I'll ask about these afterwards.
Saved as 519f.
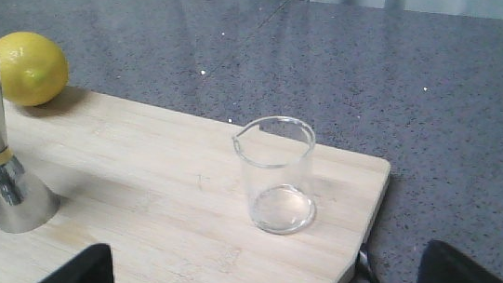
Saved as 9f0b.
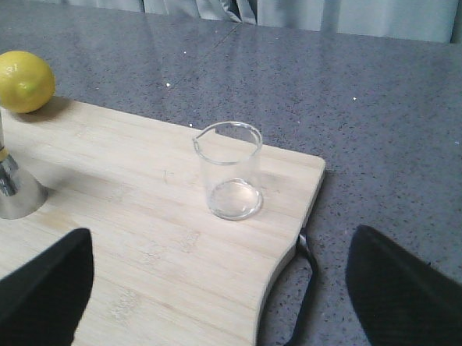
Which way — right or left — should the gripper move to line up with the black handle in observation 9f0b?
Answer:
Right
